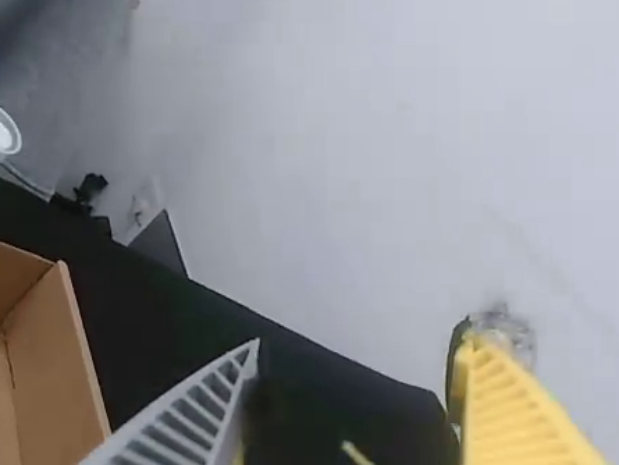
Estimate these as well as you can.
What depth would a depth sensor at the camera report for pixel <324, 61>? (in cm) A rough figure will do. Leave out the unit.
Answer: 120
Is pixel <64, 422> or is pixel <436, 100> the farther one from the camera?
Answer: pixel <436, 100>
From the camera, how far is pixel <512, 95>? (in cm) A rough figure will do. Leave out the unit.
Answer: 93
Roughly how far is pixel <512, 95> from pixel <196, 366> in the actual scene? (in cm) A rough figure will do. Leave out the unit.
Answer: 66
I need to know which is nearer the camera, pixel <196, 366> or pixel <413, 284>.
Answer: pixel <196, 366>
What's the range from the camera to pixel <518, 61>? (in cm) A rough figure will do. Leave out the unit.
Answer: 94
